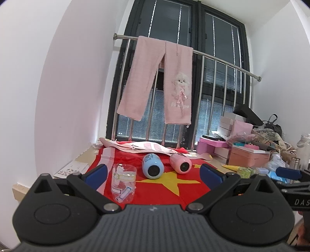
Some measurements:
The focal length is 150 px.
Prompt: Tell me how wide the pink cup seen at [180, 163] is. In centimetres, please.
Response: Approx. 7.9 centimetres

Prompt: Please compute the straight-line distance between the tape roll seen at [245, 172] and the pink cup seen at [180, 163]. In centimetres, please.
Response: Approx. 35.8 centimetres

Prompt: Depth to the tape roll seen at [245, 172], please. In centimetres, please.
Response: Approx. 61.1 centimetres

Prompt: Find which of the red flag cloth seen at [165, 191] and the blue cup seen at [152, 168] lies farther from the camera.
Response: The blue cup

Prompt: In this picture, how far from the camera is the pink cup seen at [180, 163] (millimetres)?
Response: Approx. 613 millimetres

